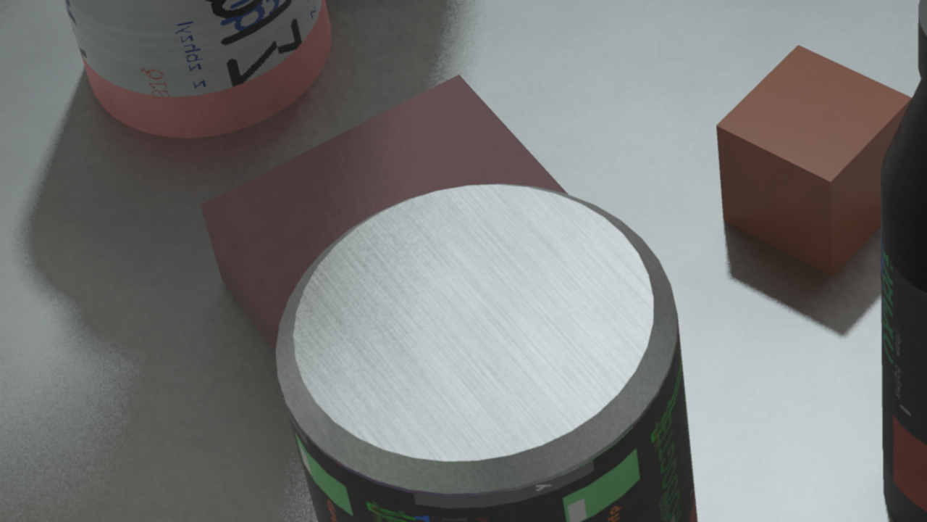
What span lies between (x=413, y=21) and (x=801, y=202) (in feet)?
0.450

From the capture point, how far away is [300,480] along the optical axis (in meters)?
0.592

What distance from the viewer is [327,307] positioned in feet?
1.568

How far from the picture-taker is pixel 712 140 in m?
0.647

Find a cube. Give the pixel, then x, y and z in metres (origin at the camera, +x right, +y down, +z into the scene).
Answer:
(809, 158), at (0.079, -0.023, 0.594)

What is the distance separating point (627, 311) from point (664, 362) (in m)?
0.012

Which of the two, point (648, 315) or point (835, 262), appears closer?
point (648, 315)

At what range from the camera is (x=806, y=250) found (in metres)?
0.613

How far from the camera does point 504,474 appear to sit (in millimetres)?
450

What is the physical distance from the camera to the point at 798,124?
60.2cm

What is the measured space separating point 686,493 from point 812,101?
0.473 ft

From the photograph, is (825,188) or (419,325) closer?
(419,325)

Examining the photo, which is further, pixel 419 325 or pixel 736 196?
pixel 736 196

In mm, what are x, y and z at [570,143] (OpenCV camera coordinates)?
(27, -29, 653)

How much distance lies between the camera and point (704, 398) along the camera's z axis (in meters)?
0.593

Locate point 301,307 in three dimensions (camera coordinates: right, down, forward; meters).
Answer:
(-0.030, 0.009, 0.479)

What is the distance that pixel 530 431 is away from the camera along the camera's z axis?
1.484ft

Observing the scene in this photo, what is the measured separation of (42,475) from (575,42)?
18.2 cm
